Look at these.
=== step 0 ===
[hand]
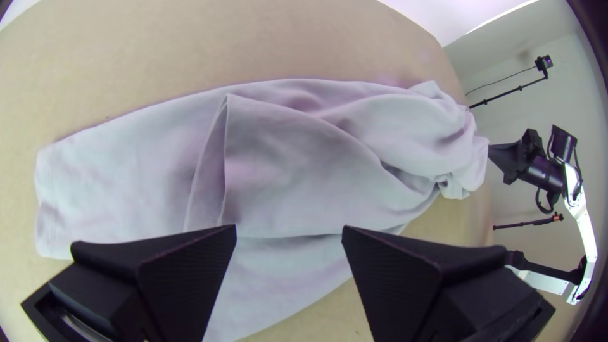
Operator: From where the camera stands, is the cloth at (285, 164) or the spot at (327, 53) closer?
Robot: The cloth at (285, 164)
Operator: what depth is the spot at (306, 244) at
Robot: About 6.6in
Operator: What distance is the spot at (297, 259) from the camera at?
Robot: About 6.4in
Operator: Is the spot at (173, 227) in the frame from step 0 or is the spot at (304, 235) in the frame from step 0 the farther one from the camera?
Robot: The spot at (304, 235) in the frame from step 0
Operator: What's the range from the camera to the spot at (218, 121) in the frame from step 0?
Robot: About 5.3in
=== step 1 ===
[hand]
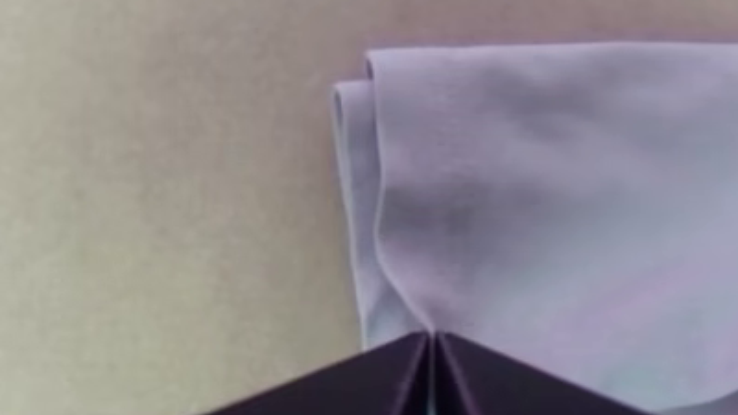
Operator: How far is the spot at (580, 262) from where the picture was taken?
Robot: About 5.3in
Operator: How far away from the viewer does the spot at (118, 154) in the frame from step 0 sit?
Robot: About 4.5in
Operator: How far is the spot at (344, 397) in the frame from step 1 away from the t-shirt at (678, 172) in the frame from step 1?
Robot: About 4.1in
